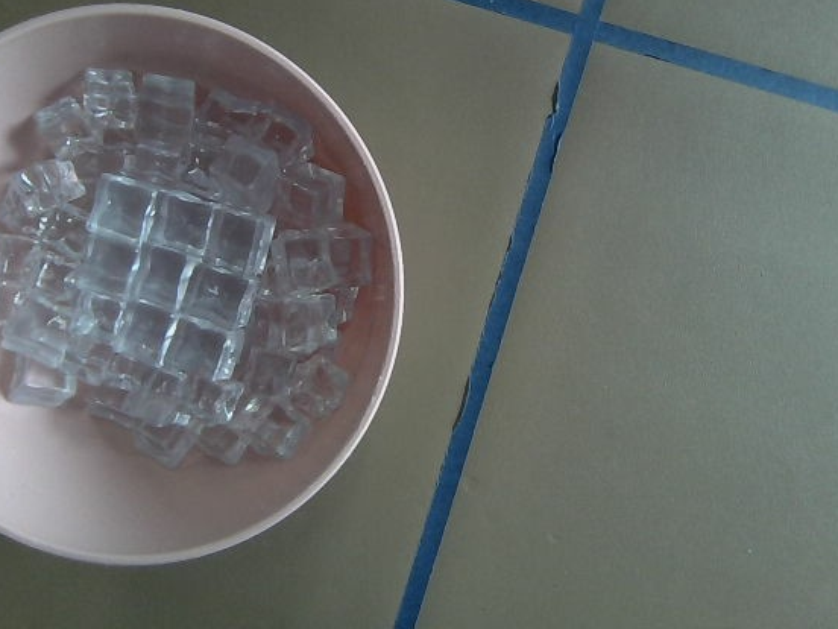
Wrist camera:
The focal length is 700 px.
[INFO] width across the ice seen at 40,385: 1.8 centimetres.
